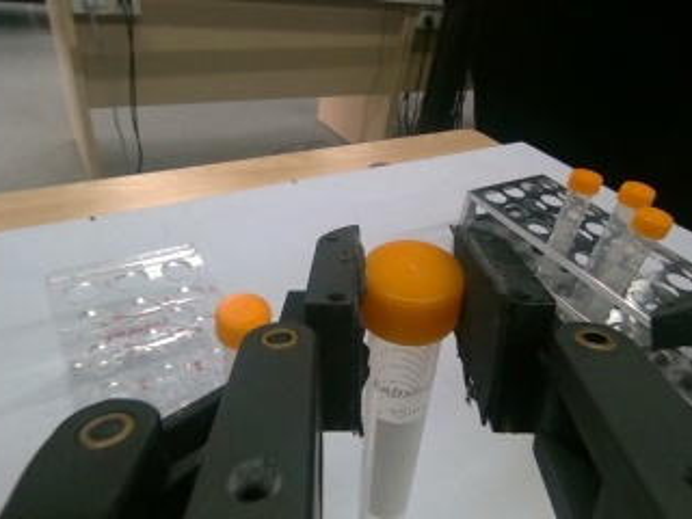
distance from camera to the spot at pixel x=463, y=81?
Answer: I'd estimate 157.1 centimetres.
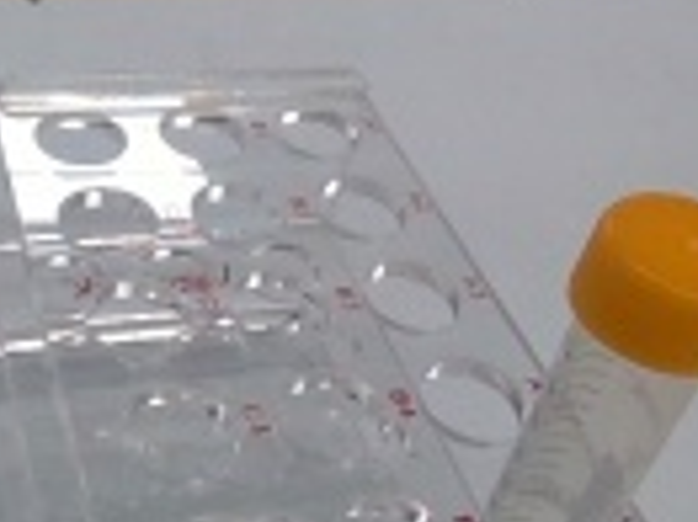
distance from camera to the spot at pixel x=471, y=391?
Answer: I'd estimate 19.0 centimetres.
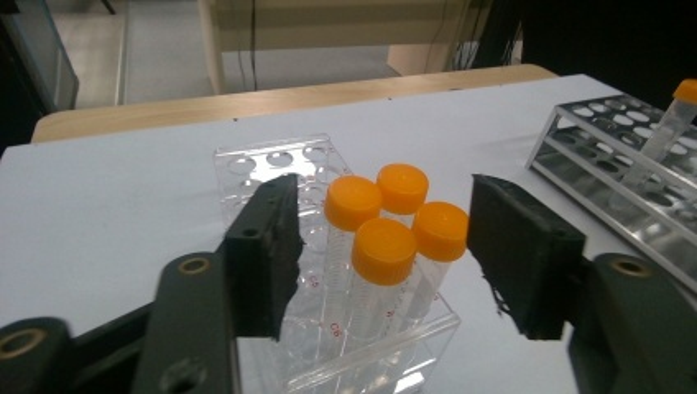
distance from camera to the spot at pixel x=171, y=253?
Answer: I'd estimate 25.1 centimetres.
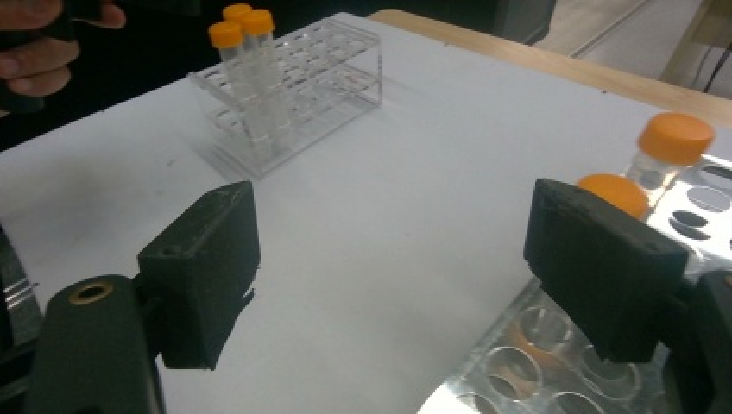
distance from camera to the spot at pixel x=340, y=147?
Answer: I'd estimate 35.0 centimetres.
